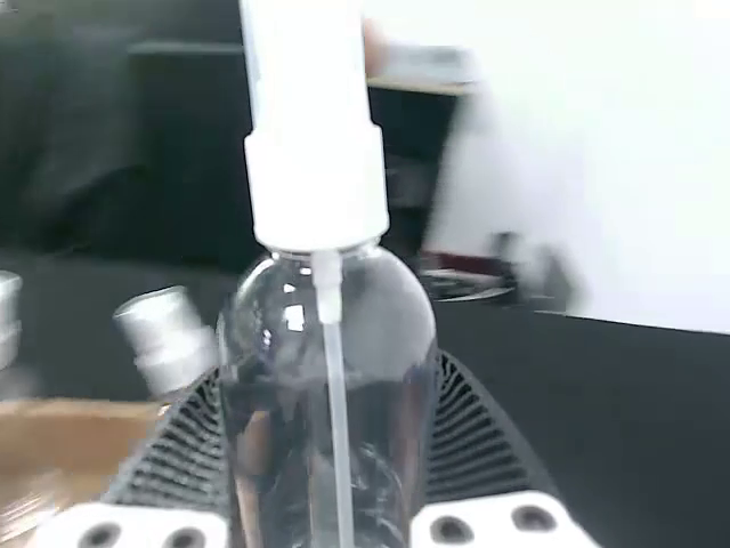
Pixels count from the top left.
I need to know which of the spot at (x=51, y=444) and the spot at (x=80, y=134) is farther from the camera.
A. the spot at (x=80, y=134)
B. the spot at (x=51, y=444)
A.
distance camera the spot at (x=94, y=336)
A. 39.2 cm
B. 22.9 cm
A.
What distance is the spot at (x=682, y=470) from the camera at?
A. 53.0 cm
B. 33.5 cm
B.
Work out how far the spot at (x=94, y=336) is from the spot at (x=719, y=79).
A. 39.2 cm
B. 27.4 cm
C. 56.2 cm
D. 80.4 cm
D.
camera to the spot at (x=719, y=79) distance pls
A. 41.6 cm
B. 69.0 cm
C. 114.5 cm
B.
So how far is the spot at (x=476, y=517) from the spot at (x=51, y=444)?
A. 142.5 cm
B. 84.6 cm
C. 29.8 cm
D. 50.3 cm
C.
